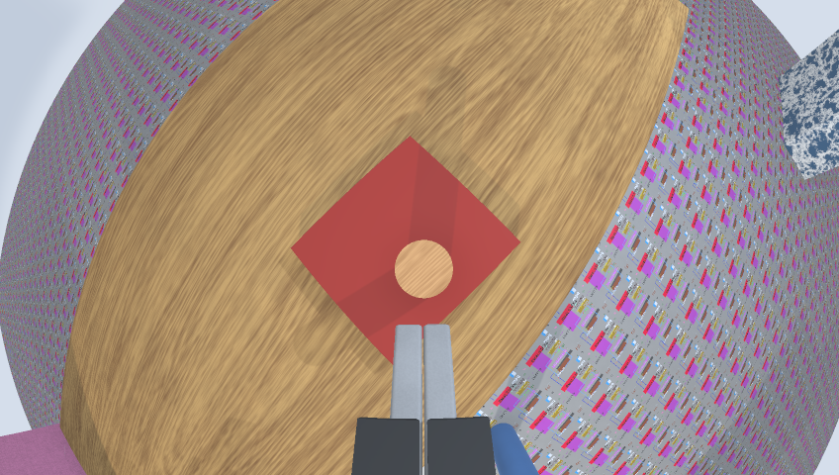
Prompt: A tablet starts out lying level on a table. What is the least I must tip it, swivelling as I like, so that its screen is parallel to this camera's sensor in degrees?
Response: roughly 9 degrees

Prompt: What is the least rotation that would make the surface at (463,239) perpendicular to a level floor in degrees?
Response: roughly 90 degrees

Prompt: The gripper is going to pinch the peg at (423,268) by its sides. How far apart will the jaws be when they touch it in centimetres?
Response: roughly 3.8 cm

